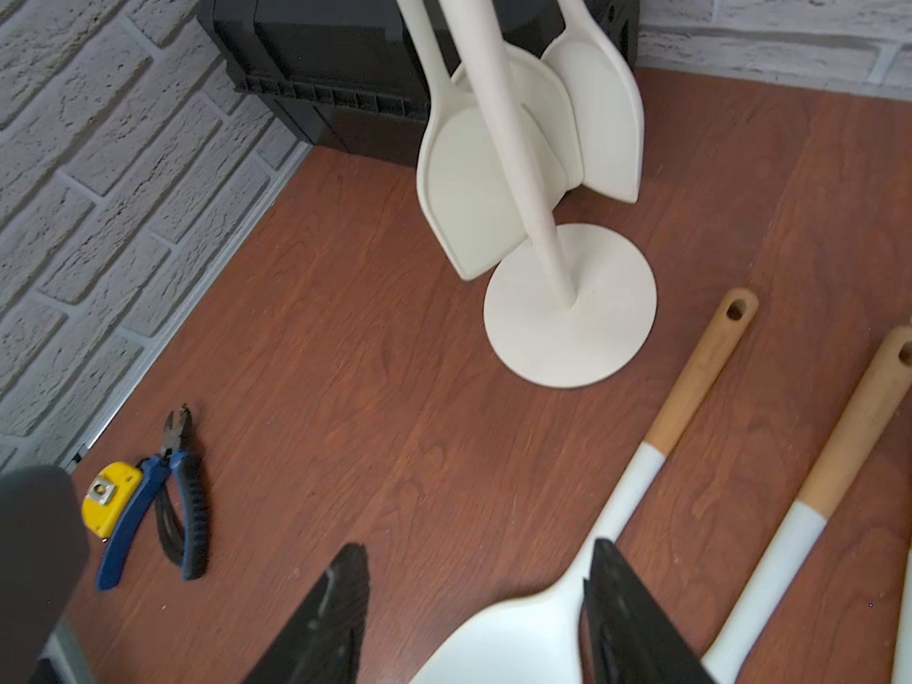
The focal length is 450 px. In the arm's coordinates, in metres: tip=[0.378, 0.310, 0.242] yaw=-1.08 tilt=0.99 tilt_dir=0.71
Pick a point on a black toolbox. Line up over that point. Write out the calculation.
Black toolbox: at (308, 31)
Spot straight below the gripper: (588, 571)
Error right in the image ≈ -0.182 m
Error up in the image ≈ 0.381 m
Image right, in the arm's axes = (cos(yaw), sin(yaw)) = (cos(-1.08), sin(-1.08)) = (0.471, -0.882)
Image up, in the arm's axes = (-sin(yaw), cos(yaw)) = (0.882, 0.471)
Move = error right × image right + error up × image up = -0.182 × (0.471, -0.882) + 0.381 × (0.882, 0.471) = (0.250, 0.340) m
Goal = tip + move = (0.378, 0.310) + (0.250, 0.340) = (0.628, 0.650) m
Length of the move = √(0.250² + 0.340²) = 0.422 m
Lined up to begin with (within 0.02 m)? 0.422 ≥ 0.02, so no
